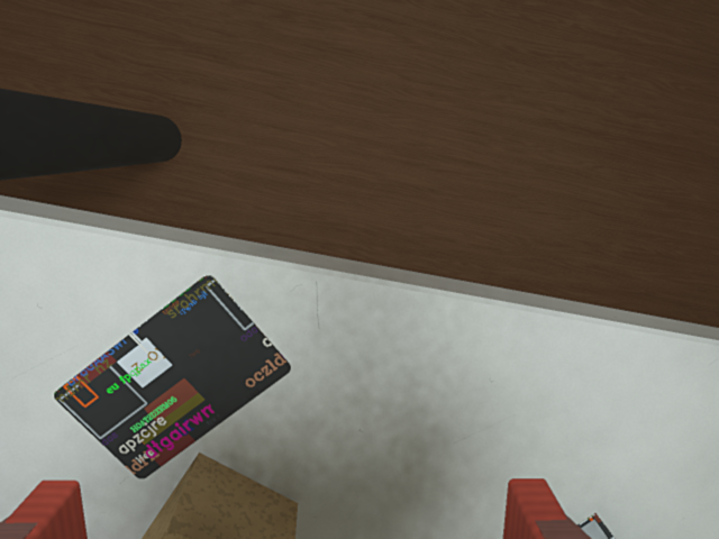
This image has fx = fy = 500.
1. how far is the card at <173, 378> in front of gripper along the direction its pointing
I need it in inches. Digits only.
4.3
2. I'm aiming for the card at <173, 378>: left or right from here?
left
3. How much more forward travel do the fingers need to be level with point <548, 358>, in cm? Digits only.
11.7
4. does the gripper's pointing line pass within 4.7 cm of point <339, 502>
No
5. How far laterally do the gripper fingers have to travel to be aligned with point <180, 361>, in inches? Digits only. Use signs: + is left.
2.4
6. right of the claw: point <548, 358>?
Yes
